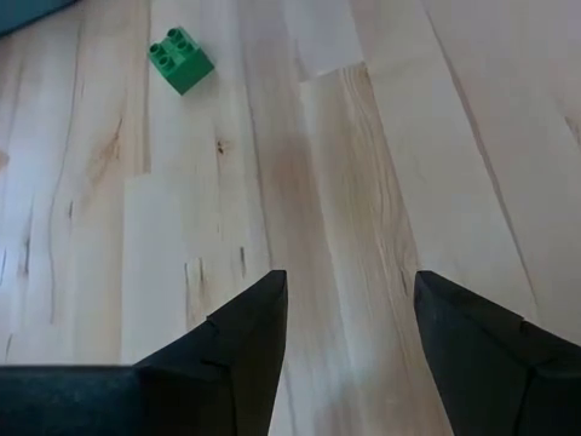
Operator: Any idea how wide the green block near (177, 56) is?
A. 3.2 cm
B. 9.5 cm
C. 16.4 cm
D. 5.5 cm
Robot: A. 3.2 cm
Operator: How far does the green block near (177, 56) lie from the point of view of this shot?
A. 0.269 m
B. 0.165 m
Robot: A. 0.269 m
